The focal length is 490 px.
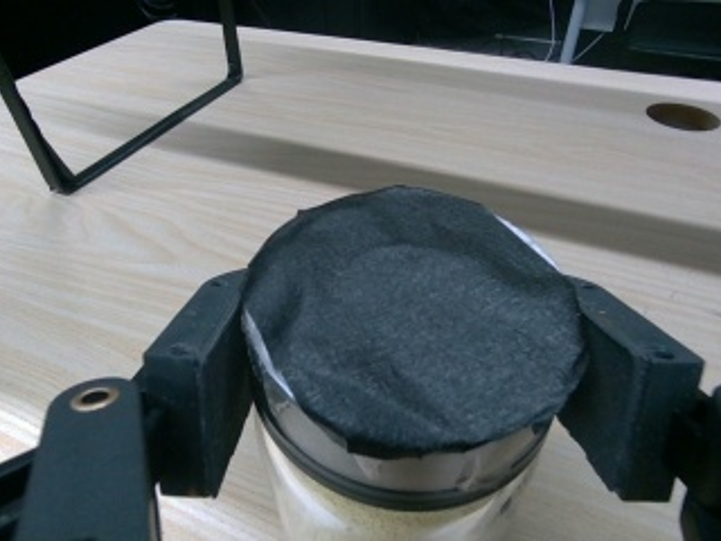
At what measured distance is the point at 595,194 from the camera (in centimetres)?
29.1

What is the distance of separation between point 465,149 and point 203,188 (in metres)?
0.173

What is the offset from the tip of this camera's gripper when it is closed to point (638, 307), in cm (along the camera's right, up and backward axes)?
(11.9, -1.1, -11.0)

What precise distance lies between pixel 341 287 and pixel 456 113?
1.118 ft

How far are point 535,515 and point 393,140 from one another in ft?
0.835

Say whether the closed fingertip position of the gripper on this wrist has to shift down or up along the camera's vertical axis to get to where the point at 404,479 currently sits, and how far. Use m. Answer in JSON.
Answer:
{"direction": "down", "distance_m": 0.017}

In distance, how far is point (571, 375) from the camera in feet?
0.193

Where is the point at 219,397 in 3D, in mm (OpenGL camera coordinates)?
(-21, -19, -73)

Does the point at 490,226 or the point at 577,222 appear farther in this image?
the point at 577,222

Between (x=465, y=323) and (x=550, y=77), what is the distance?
432 mm

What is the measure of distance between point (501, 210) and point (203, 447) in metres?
0.241

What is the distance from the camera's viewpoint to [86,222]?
0.275 m

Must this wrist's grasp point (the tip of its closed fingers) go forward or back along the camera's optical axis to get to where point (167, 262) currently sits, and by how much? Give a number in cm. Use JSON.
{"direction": "forward", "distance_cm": 13.7}

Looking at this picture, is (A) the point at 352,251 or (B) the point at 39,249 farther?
(B) the point at 39,249

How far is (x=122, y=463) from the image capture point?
0.174 feet

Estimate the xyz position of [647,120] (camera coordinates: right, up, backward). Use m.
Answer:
(0.213, 0.111, -0.364)

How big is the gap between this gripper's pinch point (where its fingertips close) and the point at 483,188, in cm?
20.4

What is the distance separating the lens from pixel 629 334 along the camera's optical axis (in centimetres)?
7.0

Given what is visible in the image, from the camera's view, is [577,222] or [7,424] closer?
[7,424]

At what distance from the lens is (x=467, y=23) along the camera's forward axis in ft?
6.879

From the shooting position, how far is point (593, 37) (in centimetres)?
178.6

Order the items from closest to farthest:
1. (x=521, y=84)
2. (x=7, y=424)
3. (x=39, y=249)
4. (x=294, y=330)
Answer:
(x=294, y=330), (x=7, y=424), (x=39, y=249), (x=521, y=84)

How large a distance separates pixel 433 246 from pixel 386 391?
0.024 m

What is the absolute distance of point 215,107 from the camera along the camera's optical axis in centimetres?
39.0

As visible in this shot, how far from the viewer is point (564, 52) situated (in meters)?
1.790

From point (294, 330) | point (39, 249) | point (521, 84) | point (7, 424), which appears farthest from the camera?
point (521, 84)

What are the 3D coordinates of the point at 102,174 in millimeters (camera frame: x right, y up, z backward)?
(-168, 62, -314)
